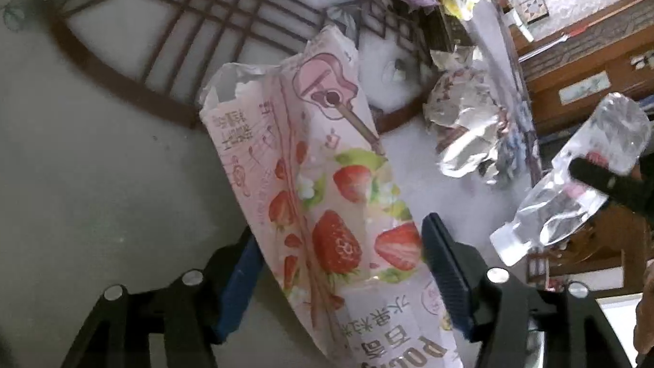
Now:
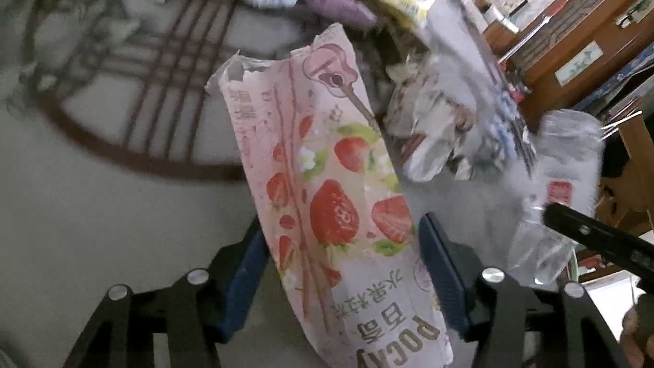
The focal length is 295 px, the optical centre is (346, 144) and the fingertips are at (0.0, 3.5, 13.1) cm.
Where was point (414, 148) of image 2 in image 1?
[453, 140]
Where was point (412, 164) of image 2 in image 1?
[447, 157]
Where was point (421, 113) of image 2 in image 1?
[467, 107]
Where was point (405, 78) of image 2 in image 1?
[450, 67]
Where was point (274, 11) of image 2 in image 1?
out of view
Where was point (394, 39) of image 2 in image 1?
[444, 24]
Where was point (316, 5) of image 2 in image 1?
out of view
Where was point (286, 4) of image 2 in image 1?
out of view
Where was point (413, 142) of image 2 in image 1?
[453, 134]
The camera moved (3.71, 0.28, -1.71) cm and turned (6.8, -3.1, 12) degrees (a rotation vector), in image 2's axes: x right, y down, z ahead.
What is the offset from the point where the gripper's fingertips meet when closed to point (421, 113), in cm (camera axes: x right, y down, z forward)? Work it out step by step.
Match in image 1: (467, 107)
Lens distortion: too large to triangulate
Depth by eye ≈ 21.0 cm
Right of the camera = (x − centre x) × depth / focal length = (421 − 346) × 21.0 / 295 = 5.3 cm
Down from the camera = (y − centre y) × depth / focal length = (113 − 144) × 21.0 / 295 = -2.2 cm
Offset = (right, down, depth) − fingertips = (5.3, -2.2, 21.0) − (0.0, 3.5, 13.1) = (5.3, -5.7, 7.9) cm
Between the fingers? no
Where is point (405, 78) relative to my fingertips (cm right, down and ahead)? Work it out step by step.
Match in image 1: (450, 67)
Lens distortion: small
Corrected for the turn = (450, 67) rotated by (-6.8, 3.1, -12) degrees = (450, 81)
Disparity in x = 450 − 405 = 45 px
Pixels from centre = 450 − 346 = 104 px
Depth = (focal length × move right − pixels from centre × move ahead) / disparity = (295 × 3.71 − 104 × (-1.71)) / 45 = (1094.45 − (-177.84)) / 45 = 1272.29 / 45 = 28.3 cm
Right of the camera ≈ 5.8 cm
Down from the camera ≈ -6.5 cm
Offset = (right, down, depth) − fingertips = (5.8, -6.5, 28.3) − (0.0, 3.5, 13.1) = (5.8, -10.0, 15.2) cm
Between the fingers? no
